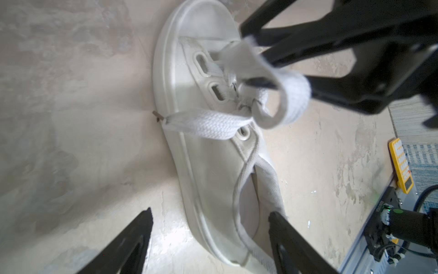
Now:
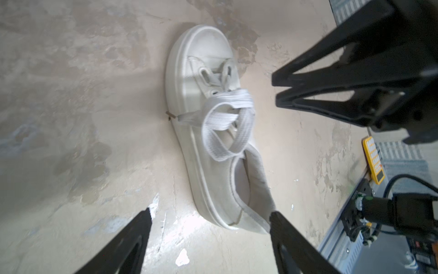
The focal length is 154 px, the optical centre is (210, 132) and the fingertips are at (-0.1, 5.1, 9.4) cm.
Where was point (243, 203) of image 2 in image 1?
[251, 241]
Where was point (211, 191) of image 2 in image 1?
[208, 219]
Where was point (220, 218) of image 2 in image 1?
[219, 252]
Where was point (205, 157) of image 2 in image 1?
[200, 173]
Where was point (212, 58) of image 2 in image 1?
[211, 40]
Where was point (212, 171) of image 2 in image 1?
[209, 194]
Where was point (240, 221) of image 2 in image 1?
[247, 265]
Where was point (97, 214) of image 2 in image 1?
[57, 247]
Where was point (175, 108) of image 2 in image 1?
[163, 106]
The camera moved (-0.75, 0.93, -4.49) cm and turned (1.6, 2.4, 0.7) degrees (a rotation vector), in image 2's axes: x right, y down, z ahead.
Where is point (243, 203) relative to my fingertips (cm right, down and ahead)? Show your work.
Match in image 1: (251, 241)
Lens distortion: small
Without the rotation = (251, 241) rotated by (-1.6, -2.4, -0.7) degrees = (246, 246)
Parallax in y = 246 - 203 = 43 px
Pixels from centre = 246 - 132 = 114 px
Depth = (focal length × move down - pixels from centre × move ahead) / parallax = (154 × 0.93 - 114 × (-4.49)) / 43 = (143.22 - (-511.86)) / 43 = 655.08 / 43 = 15.2 cm
Right of the camera ≈ 3.3 cm
Down from the camera ≈ 6.6 cm
Offset = (right, down, depth) - fingertips = (3.3, 6.6, 15.2) - (-0.1, 5.1, 9.4) = (3.4, 1.5, 5.8) cm
Between the fingers? no
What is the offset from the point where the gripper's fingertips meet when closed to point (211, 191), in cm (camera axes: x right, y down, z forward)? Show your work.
Match in image 1: (208, 219)
Lens distortion: small
Without the rotation = (208, 219) rotated by (-1.6, -2.4, -0.7) degrees = (203, 225)
Parallax in y = 225 - 191 = 34 px
Pixels from centre = 225 - 132 = 93 px
Depth = (focal length × move down - pixels from centre × move ahead) / parallax = (154 × 0.93 - 93 × (-4.49)) / 34 = (143.22 - (-417.57)) / 34 = 560.79 / 34 = 16.5 cm
Right of the camera ≈ 0.2 cm
Down from the camera ≈ 5.9 cm
Offset = (right, down, depth) - fingertips = (0.2, 5.9, 16.5) - (-0.1, 5.1, 9.4) = (0.3, 0.8, 7.1) cm
Between the fingers? no
